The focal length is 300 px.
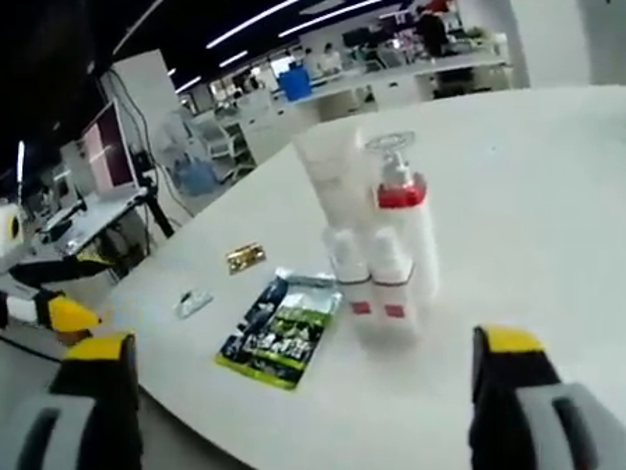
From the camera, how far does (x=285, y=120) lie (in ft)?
8.970

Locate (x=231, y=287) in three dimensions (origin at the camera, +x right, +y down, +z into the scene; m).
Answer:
(-0.119, 0.079, 0.415)

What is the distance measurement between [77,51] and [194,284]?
0.544 meters

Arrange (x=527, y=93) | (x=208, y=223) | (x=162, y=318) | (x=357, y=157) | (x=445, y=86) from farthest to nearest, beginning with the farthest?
(x=445, y=86) → (x=527, y=93) → (x=208, y=223) → (x=162, y=318) → (x=357, y=157)

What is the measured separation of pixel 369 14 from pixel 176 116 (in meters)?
4.119

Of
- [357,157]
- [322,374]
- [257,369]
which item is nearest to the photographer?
[357,157]

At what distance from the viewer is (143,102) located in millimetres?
3690

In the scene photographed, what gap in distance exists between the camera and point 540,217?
29.4 cm

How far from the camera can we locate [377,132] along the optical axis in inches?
32.82

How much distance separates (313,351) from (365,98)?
496.3 centimetres

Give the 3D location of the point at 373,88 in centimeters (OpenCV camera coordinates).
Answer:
(51.4, -119.5, 217.0)

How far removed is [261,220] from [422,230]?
1.331ft

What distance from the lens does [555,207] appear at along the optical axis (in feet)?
0.956

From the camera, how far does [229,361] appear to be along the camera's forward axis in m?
0.291

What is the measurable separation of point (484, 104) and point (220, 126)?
313.7cm

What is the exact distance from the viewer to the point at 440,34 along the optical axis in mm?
2972

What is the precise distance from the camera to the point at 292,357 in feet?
0.891

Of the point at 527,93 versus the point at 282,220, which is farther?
the point at 527,93

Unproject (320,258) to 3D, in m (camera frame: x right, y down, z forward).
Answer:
(0.011, 0.032, 0.405)

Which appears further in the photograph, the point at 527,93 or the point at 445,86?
the point at 445,86

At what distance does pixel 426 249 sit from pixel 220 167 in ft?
12.029

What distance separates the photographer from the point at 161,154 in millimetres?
3867

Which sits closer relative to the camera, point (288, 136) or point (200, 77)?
point (288, 136)
